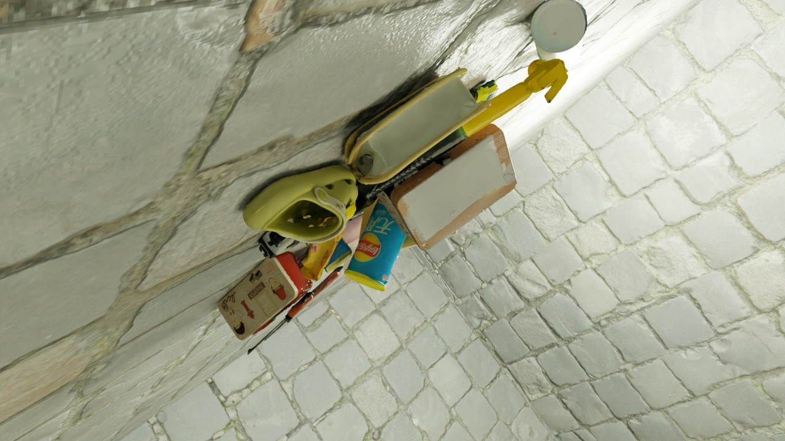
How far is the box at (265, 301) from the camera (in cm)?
100.9
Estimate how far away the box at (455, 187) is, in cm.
80.9
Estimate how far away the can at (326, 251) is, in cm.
93.2
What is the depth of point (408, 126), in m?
0.651
